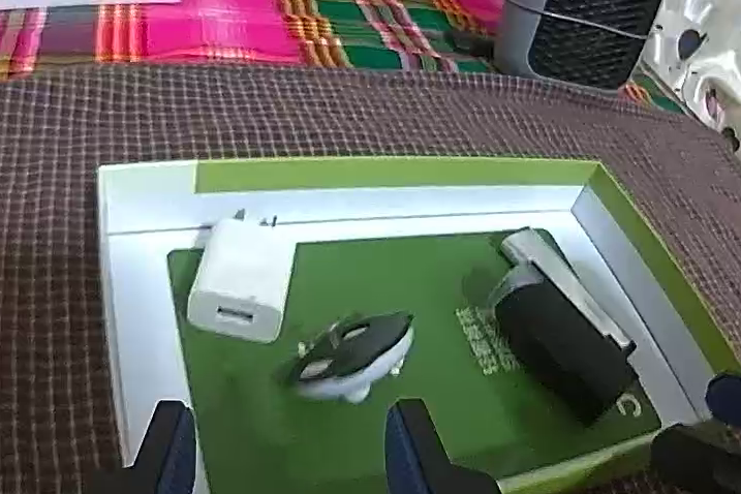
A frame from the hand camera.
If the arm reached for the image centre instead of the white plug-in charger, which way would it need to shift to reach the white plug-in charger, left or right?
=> Left
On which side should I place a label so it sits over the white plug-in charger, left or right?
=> Left
